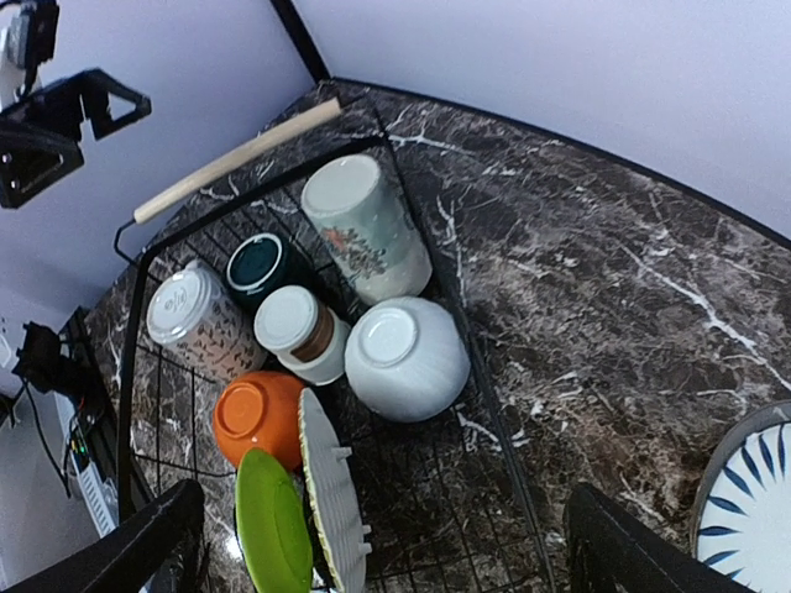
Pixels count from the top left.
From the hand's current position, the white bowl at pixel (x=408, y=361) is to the right.
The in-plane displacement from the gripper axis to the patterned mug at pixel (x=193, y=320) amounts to 7.0 inches left and 3.5 inches down.
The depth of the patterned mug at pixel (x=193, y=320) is 14.4 inches.
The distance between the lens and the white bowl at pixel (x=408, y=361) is 13.2 inches.
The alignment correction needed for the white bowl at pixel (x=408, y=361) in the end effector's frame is 0.7 inches right and 4.1 inches down.
